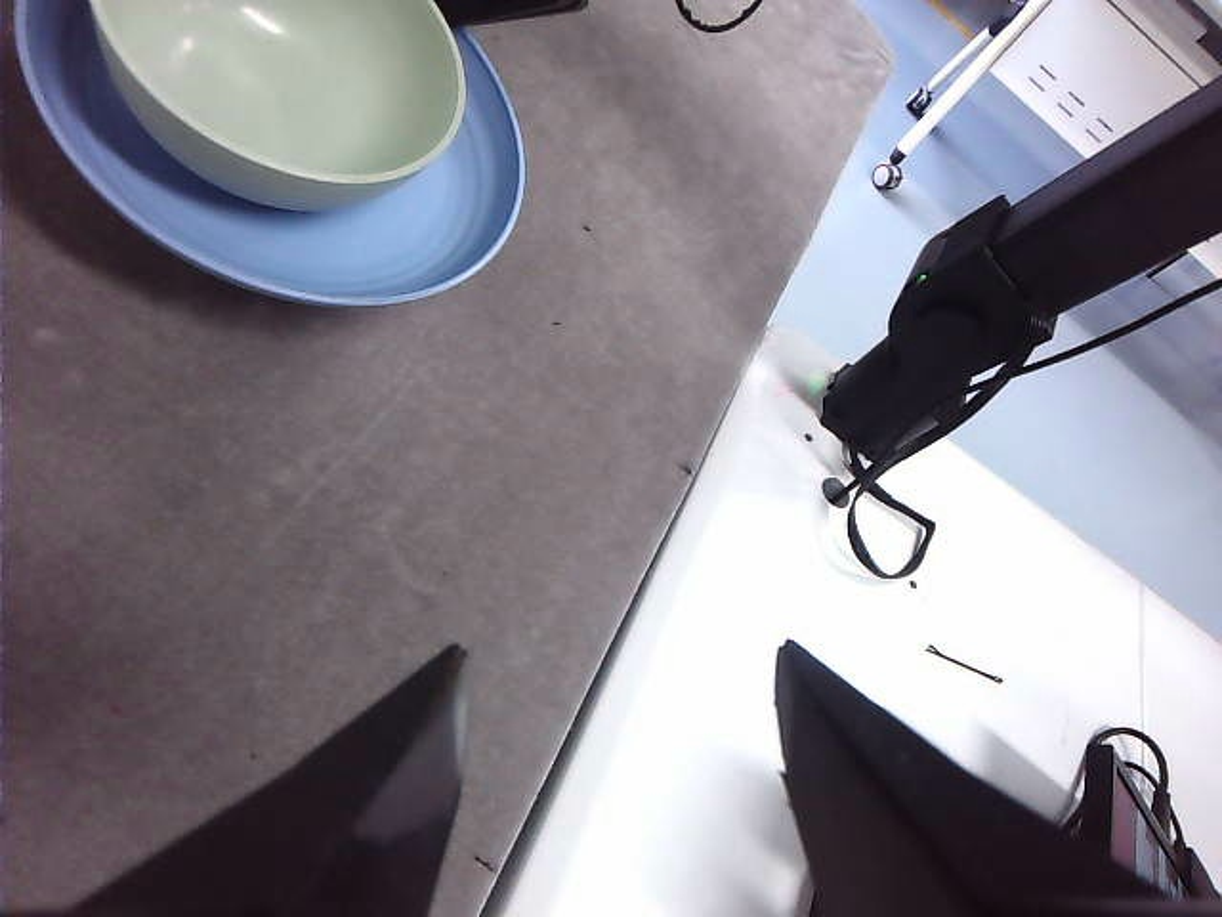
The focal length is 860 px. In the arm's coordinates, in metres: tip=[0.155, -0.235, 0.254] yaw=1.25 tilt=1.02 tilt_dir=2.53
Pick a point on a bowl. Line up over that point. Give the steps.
Bowl: pixel (302, 104)
Where the gripper would land: (346, 900)
Error right in the image: about -0.086 m
Error up in the image: about 0.333 m
Image right, in the arm's axes = (cos(yaw), sin(yaw)) = (cos(1.25), sin(1.25)) = (0.315, 0.949)
Image up, in the arm's axes = (-sin(yaw), cos(yaw)) = (-0.949, 0.315)
Move = error right * image right + error up * image up = -0.086 * (0.315, 0.949) + 0.333 * (-0.949, 0.315) = (-0.343, 0.023) m
Target = tip + move = (0.155, -0.235) + (-0.343, 0.023) = (-0.188, -0.212) m
Length of the move = sqrt((-0.343)^2 + 0.023^2) = 0.344 m
Lined up to begin with (within 0.02 m)? 0.344 >= 0.02, so no
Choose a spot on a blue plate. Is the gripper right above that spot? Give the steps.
Blue plate: pixel (409, 243)
Where the gripper would land: (346, 900)
Error right in the image: about -0.023 m (as if seen from straight overhead; perspective puts the point's pixel right of the landing spot)
Error up in the image: about 0.295 m
Image right, in the arm's axes = (cos(yaw), sin(yaw)) = (cos(1.25), sin(1.25)) = (0.315, 0.949)
Image up, in the arm's axes = (-sin(yaw), cos(yaw)) = (-0.949, 0.315)
Move = error right * image right + error up * image up = -0.023 * (0.315, 0.949) + 0.295 * (-0.949, 0.315) = (-0.287, 0.071) m
Target = tip + move = (0.155, -0.235) + (-0.287, 0.071) = (-0.132, -0.164) m
Length of the move = sqrt((-0.287)^2 + 0.071^2) = 0.296 m
Lined up (within 0.02 m)? 0.296 >= 0.02, so no
